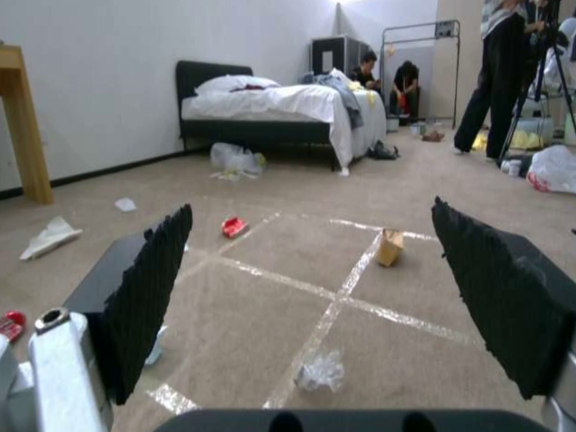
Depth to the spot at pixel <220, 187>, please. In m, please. Estimated at 2.303 meters.
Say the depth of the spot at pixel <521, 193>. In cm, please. 195.0 centimeters from the camera.
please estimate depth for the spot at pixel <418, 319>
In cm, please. Looks like 91.0 centimeters.
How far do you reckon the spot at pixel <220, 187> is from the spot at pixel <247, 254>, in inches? Close to 42.2 inches.
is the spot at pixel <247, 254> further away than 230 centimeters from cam no
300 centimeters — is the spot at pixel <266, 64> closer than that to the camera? no
